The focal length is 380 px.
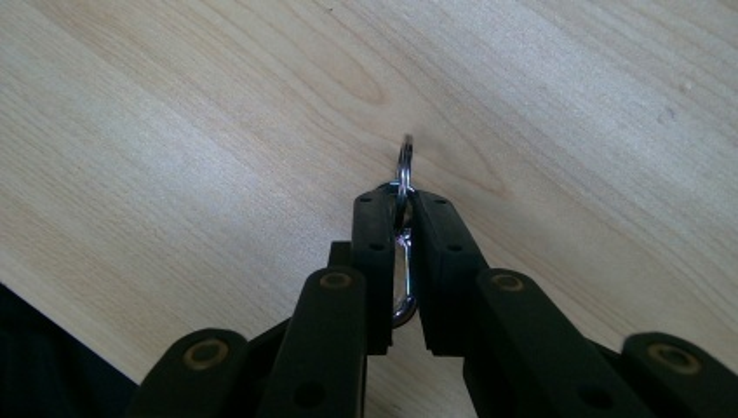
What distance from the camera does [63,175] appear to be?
134 millimetres

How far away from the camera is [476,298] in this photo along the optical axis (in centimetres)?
7.3

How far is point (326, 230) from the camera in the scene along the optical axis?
0.127m

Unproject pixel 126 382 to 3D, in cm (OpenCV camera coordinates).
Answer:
(-9.3, 6.6, 14.3)

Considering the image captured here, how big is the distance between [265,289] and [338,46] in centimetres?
8.5

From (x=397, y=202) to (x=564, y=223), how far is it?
0.055 meters

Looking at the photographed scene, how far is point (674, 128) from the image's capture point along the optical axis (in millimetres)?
114

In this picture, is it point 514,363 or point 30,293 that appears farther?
point 30,293

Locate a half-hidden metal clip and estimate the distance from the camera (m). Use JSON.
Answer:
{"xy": [404, 171], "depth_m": 0.119}

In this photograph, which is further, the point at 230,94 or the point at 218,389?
the point at 230,94

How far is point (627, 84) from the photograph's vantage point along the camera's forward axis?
114 millimetres

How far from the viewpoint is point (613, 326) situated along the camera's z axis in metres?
0.122

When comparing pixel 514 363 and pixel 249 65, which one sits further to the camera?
pixel 249 65

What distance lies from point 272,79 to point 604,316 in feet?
0.435

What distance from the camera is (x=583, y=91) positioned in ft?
0.377

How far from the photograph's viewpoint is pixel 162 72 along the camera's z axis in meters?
0.127

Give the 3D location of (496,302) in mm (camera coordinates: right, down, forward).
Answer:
(23, 16, 67)

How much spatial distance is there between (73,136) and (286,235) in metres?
0.083
